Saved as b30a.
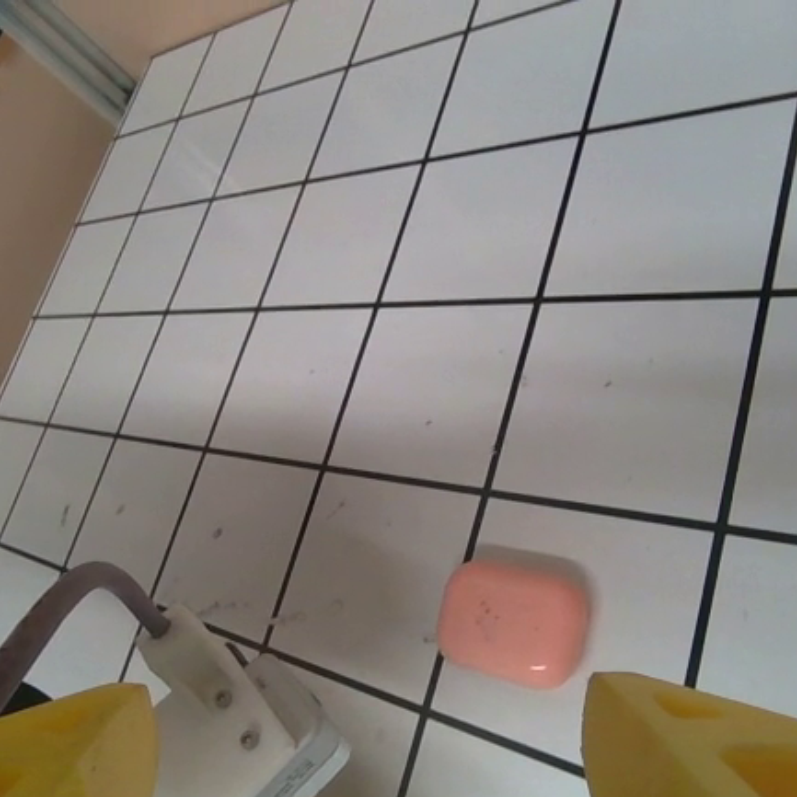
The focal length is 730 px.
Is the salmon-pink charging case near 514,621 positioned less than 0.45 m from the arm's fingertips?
Yes

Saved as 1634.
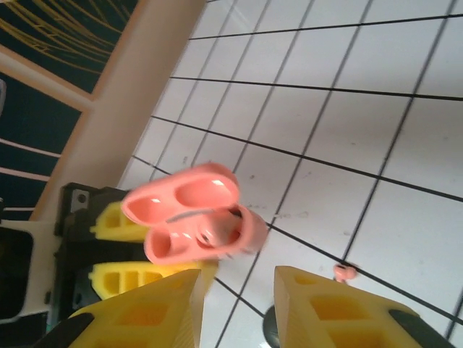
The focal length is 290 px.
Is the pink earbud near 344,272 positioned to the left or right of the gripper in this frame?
Right

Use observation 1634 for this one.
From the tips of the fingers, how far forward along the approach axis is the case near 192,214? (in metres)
0.043 m

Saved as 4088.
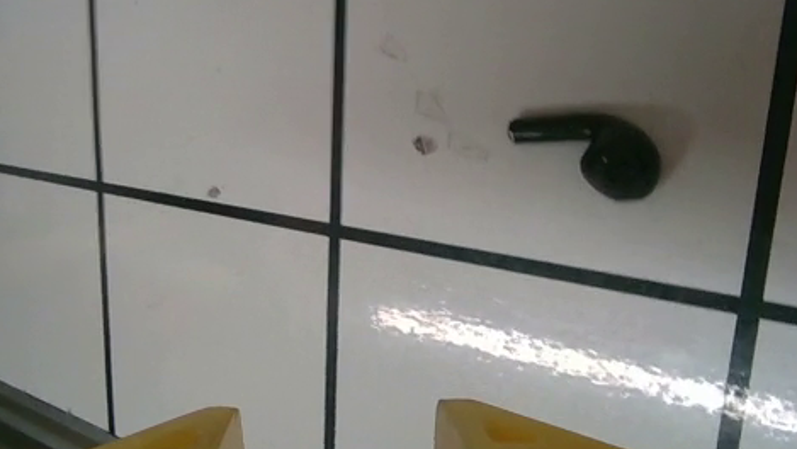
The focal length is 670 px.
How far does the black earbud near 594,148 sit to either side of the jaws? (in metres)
Right: 0.056 m

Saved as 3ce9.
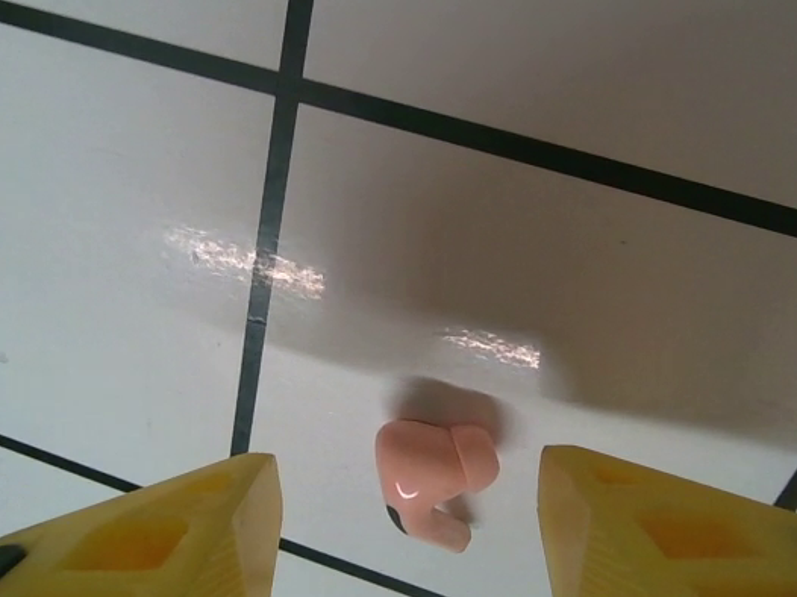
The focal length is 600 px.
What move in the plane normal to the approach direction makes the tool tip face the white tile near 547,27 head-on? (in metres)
Right: 0.019 m, up: 0.064 m

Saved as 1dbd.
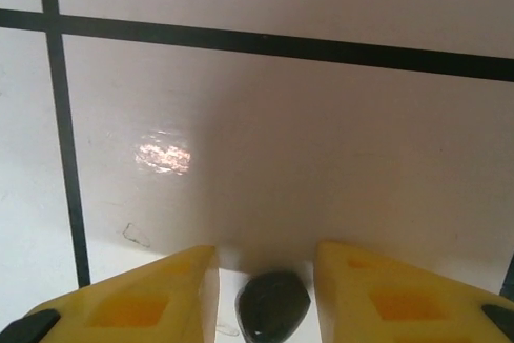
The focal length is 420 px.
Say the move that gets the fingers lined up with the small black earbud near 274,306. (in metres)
Right: 0.002 m, down: 0.005 m

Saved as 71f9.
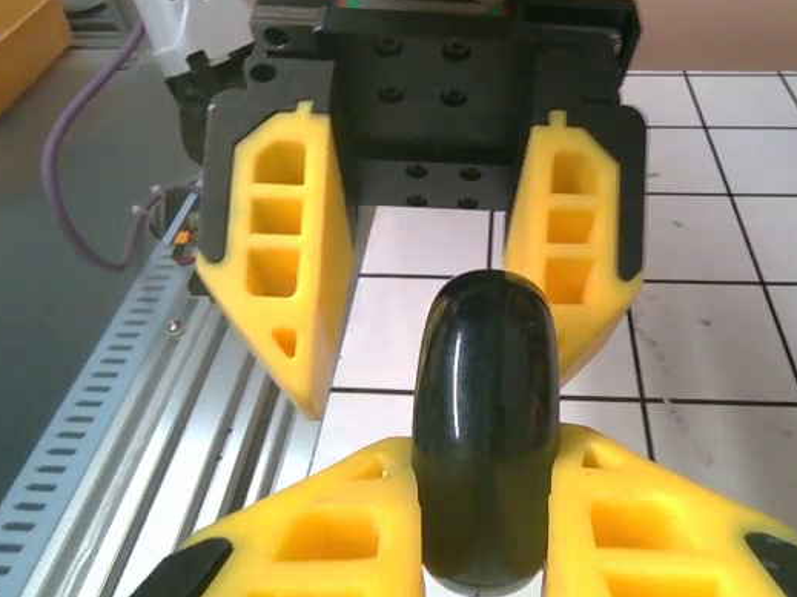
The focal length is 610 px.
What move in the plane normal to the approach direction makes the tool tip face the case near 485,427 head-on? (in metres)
Right: 0.000 m, up: 0.019 m

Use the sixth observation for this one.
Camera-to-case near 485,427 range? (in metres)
0.075 m

